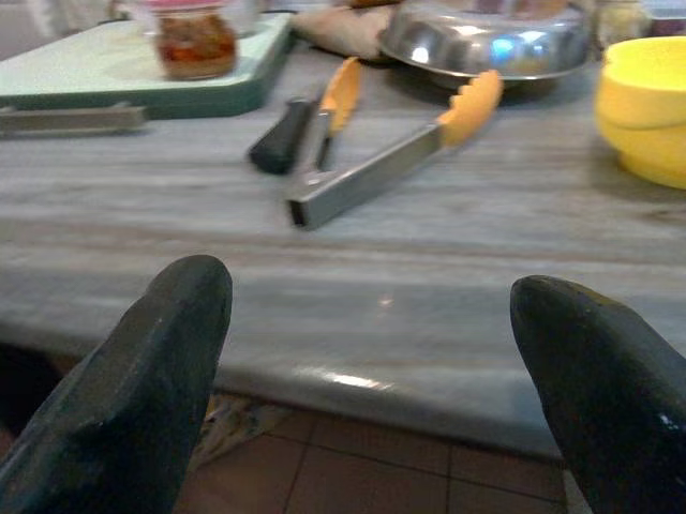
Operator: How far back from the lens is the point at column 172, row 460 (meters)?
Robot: That's 0.069 m.
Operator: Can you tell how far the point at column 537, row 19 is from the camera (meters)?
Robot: 0.301 m, roughly.
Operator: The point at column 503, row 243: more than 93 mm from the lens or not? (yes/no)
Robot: yes
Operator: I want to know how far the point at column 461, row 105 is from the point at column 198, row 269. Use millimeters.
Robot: Estimated: 201 mm.
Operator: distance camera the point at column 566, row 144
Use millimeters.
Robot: Maybe 256 mm.
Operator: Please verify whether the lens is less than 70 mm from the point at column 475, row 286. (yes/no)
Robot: no
